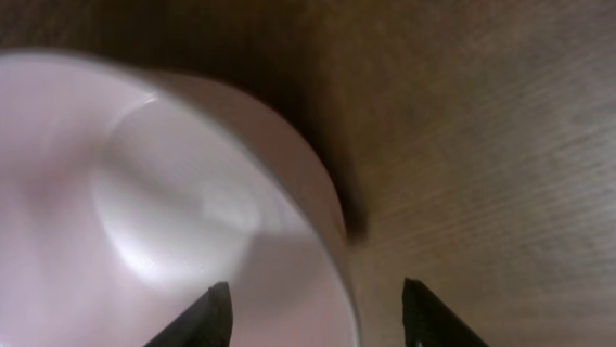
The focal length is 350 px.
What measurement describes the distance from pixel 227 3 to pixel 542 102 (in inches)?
3.34

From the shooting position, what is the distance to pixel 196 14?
9.8 centimetres

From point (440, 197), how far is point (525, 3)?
0.171 ft

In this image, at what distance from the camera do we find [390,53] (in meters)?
0.089

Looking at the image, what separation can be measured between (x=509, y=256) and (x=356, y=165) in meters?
0.053

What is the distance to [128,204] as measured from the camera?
0.138 meters

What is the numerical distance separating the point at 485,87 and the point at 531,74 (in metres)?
0.010

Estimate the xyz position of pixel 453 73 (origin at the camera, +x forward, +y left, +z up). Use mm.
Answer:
(88, -37, 25)

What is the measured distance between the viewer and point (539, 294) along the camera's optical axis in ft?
0.349

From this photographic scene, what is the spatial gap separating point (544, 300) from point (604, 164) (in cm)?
4.6

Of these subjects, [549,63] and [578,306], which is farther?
[578,306]

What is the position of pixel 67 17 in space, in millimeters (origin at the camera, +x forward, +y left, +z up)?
(109, 75, 49)

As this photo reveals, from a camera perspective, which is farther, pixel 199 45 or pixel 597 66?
pixel 199 45

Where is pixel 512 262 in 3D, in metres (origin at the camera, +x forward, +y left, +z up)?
(0.104, -0.061, -0.027)

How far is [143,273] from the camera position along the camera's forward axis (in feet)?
0.484

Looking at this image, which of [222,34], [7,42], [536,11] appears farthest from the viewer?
[7,42]

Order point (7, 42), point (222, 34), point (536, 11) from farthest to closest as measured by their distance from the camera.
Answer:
point (7, 42) > point (222, 34) > point (536, 11)

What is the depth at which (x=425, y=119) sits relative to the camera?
0.094 meters

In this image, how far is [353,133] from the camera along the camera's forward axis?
0.101 meters

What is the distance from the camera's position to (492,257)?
0.105m

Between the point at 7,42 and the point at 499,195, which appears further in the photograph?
the point at 7,42

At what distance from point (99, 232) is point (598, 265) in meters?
0.172

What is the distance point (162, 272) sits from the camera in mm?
148
